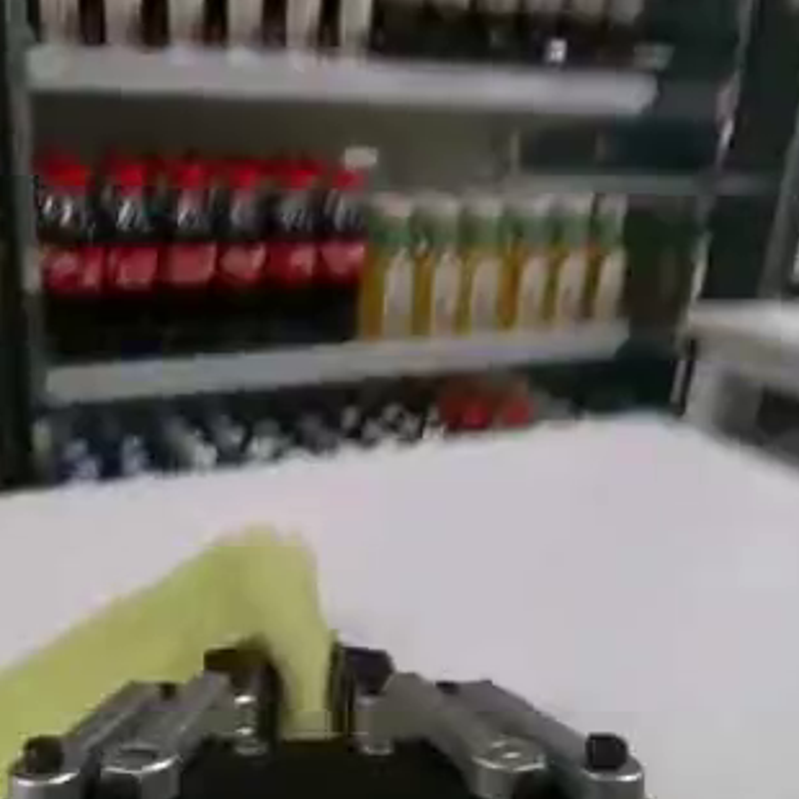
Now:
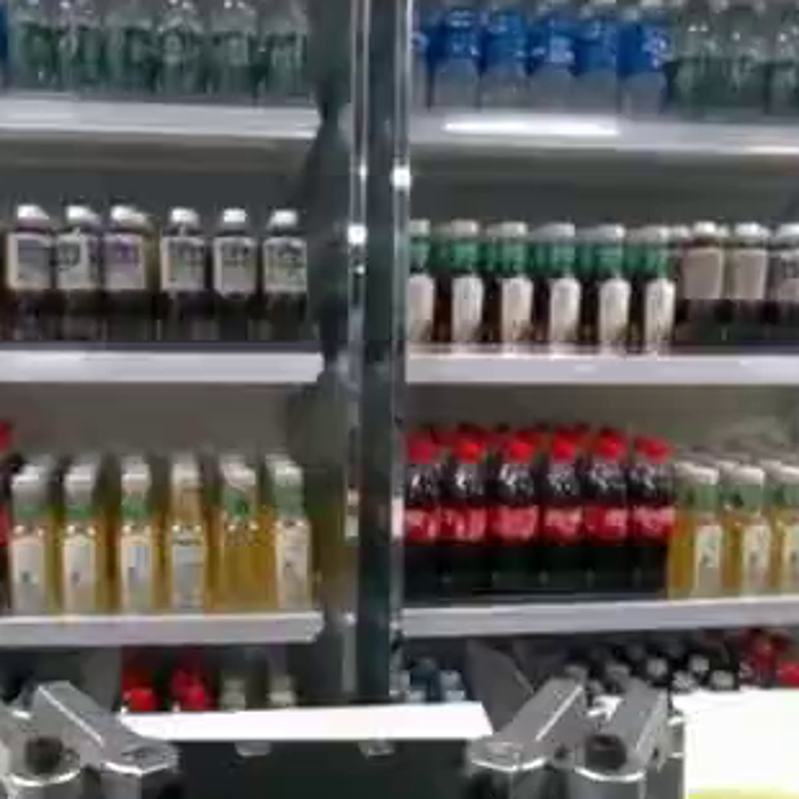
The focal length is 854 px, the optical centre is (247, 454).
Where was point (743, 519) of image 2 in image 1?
[434, 258]
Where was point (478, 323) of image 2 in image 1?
[137, 12]
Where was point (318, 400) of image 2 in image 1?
out of view
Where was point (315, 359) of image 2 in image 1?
out of view
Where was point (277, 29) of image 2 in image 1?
out of view
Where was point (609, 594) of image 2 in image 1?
[294, 344]
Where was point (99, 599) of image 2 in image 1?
out of view
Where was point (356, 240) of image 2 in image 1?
out of view
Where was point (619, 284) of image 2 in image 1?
out of view
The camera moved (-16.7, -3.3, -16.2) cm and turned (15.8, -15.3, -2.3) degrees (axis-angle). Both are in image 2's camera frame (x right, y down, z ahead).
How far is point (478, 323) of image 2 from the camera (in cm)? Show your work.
In image 1: (137, 12)
Lens distortion: small
Without the rotation = (137, 12) rotated by (-15.8, 15.3, 2.3) degrees = (379, 280)
Parallax in x = 379 - 478 = -99 px
Pixels from centre = 379 - 247 = 132 px
Depth = (focal length * move right - pixels from centre * move ahead) / parallax = (854 * (-16.7) - 132 * (-16.2)) / (-99) = (-14261.8 - (-2138.4)) / (-99) = -12123.4 / (-99) = 122.5 cm
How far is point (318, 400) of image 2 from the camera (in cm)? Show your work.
In image 1: out of view, so can't triangulate
Depth ~ 121.5 cm
